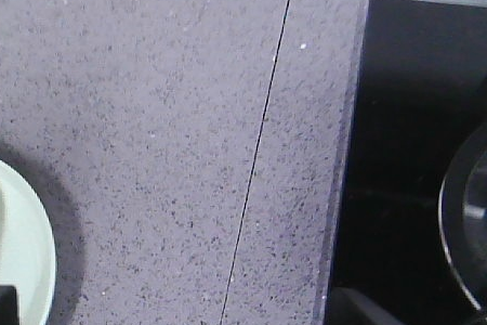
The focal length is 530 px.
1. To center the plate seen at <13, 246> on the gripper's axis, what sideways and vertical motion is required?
Left by 107 mm and down by 94 mm.
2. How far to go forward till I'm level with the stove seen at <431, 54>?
Approximately 299 mm.
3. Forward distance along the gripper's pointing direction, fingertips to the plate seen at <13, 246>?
Approximately 224 mm.
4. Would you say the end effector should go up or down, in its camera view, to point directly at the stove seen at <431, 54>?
Up.
